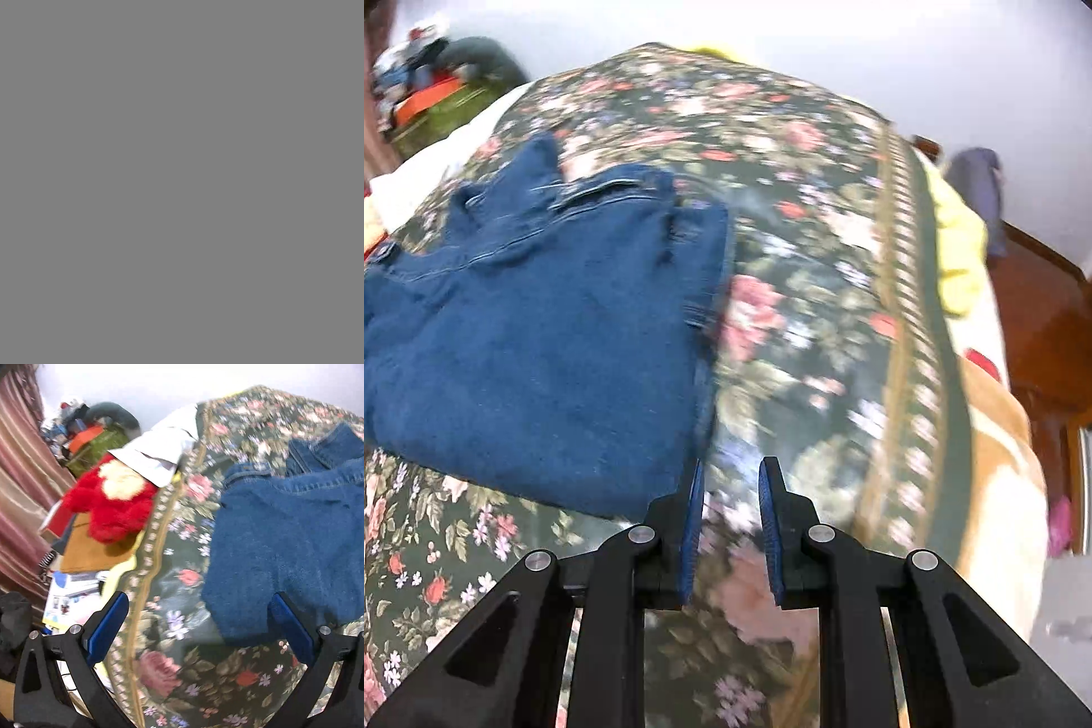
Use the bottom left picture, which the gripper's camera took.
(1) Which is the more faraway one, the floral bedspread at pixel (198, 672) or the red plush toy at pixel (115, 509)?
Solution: red plush toy
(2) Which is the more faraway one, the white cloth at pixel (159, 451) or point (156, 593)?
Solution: white cloth at pixel (159, 451)
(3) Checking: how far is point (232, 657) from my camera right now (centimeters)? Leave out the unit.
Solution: 13.7
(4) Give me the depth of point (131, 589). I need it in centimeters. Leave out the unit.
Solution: 19.0
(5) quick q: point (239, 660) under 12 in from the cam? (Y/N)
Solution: Y
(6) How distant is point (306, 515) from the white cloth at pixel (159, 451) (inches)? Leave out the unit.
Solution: 15.1
